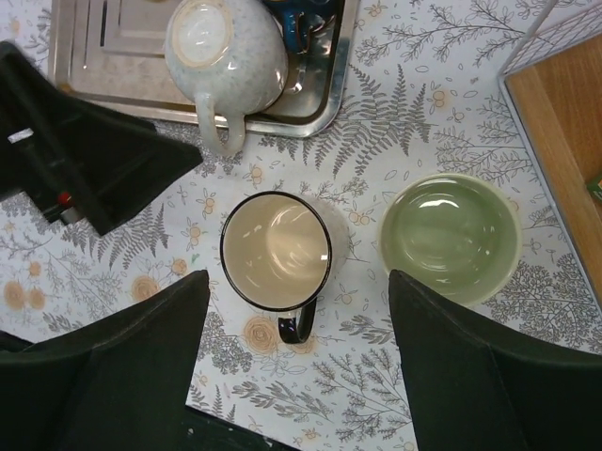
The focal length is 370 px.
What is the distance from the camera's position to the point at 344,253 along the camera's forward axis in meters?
0.342

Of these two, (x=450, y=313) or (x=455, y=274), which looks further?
(x=455, y=274)

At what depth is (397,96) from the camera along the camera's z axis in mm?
319

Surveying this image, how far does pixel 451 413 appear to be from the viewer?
0.283ft

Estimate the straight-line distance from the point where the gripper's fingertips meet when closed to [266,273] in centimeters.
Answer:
18.9

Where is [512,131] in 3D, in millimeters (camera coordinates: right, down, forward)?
(169, -79, 294)

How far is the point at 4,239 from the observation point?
48.4 cm

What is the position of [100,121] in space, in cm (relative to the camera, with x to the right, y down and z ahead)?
(-10.7, -5.8, 19.6)

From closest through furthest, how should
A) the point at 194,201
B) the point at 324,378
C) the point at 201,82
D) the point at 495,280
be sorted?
1. the point at 495,280
2. the point at 201,82
3. the point at 324,378
4. the point at 194,201

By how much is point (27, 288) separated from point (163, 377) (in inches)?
19.53

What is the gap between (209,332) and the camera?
397 millimetres

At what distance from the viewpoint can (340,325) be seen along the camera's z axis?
35.2cm

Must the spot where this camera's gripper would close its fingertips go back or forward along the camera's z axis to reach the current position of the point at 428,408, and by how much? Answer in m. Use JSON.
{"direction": "back", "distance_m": 0.048}

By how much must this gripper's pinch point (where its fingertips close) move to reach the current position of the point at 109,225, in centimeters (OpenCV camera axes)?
(-10.8, -2.2, 6.1)

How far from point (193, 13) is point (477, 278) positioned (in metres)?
0.282

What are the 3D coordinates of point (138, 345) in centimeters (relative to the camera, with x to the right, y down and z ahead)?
(-3.8, 2.7, 8.6)

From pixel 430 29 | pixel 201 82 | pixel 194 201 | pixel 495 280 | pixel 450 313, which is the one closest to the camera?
pixel 450 313

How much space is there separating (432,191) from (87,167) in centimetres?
24.8

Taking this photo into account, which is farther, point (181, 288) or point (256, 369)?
point (256, 369)

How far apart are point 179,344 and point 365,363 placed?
0.269 m

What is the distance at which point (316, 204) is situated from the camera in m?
0.319

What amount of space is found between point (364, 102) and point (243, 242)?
6.42 inches

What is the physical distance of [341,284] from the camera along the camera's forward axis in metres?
0.348

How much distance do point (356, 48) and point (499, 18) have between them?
0.114 meters

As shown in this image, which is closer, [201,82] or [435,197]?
[201,82]

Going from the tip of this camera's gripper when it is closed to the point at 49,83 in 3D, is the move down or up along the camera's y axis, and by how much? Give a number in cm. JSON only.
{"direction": "up", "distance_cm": 8.8}

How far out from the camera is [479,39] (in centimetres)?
29.5
